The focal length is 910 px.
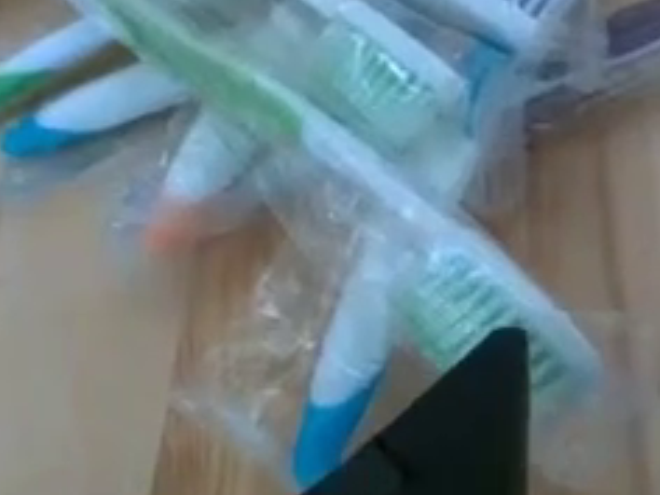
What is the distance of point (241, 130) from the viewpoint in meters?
0.173

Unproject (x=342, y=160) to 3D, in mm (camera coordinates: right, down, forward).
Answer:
(3, -14, 153)

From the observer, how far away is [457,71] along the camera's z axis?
152mm

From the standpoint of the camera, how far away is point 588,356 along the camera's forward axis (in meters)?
0.137

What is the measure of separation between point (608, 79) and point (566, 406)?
0.206 ft

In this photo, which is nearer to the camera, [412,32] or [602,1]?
[412,32]

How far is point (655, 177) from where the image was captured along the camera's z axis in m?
0.156

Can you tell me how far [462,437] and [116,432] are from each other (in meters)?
0.100

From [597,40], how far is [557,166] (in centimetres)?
2.5

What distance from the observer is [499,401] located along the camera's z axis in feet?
0.272

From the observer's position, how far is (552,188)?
162 mm

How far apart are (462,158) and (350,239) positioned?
0.023 m

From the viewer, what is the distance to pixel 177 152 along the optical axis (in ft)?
0.579

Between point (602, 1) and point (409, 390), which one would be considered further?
point (602, 1)

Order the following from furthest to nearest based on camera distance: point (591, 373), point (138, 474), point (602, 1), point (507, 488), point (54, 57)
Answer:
point (54, 57) > point (602, 1) > point (138, 474) > point (591, 373) > point (507, 488)

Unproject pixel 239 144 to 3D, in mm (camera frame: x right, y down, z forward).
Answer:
(-16, -19, 174)

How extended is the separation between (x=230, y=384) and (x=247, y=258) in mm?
25

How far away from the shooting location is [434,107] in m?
0.150

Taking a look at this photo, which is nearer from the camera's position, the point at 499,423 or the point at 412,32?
the point at 499,423

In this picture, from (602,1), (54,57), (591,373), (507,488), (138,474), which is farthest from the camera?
(54,57)

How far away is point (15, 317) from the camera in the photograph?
0.185m

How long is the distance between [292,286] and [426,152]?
3.5 centimetres

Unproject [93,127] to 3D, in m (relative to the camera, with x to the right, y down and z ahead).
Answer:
(-0.047, -0.025, 0.202)
